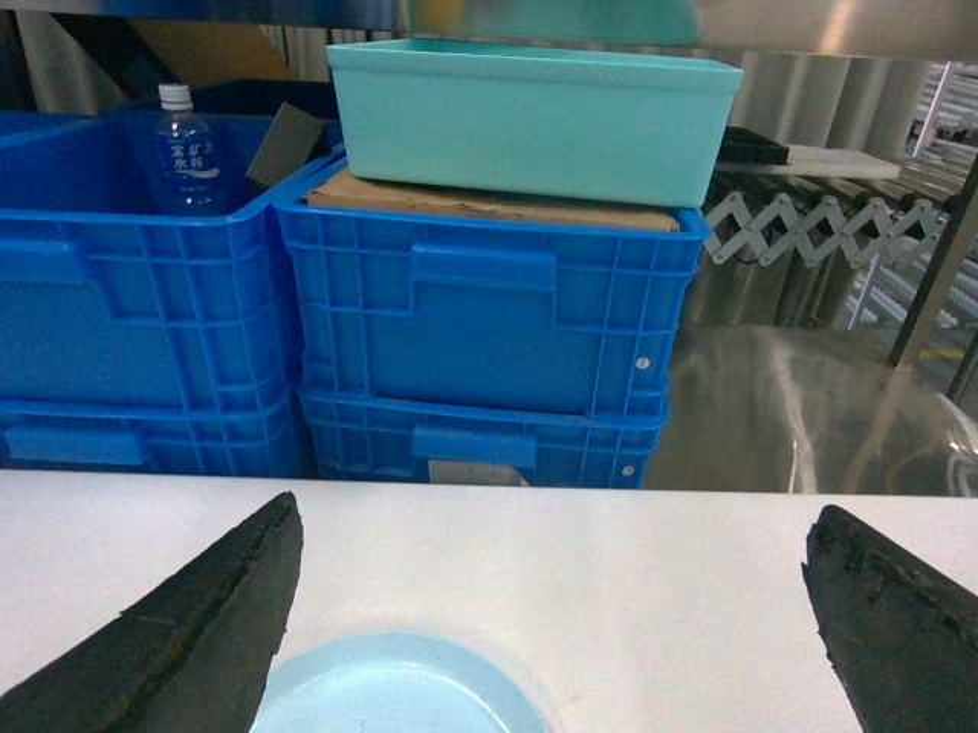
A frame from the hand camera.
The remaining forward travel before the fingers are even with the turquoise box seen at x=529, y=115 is 0.425 meters.
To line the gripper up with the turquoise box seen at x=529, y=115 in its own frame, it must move 0.015 meters up.
